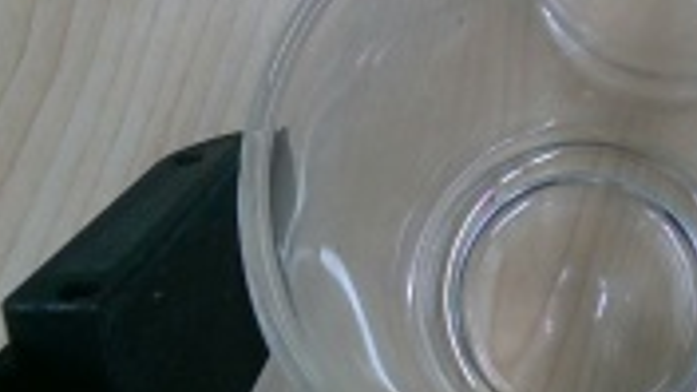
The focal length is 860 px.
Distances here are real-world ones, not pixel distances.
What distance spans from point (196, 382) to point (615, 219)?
0.098 metres

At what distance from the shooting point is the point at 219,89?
19.2 centimetres

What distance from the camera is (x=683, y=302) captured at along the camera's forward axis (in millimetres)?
151

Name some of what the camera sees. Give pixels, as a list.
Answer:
- clear glass (611,211)

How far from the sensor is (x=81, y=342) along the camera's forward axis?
0.234ft

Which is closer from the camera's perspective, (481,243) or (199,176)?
(199,176)

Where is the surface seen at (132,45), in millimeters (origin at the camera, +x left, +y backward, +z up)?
(46, -199, 33)

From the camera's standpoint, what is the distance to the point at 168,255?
0.080 metres

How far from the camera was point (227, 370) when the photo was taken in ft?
0.304

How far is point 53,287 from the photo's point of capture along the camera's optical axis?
0.242 feet

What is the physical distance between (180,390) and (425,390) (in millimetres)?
72

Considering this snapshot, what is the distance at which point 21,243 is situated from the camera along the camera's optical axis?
0.191 m

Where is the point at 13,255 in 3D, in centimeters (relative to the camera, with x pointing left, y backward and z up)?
(6.6, -19.1, -1.2)

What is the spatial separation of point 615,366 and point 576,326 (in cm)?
1.0

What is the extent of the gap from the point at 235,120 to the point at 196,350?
108 millimetres

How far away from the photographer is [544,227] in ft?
0.529
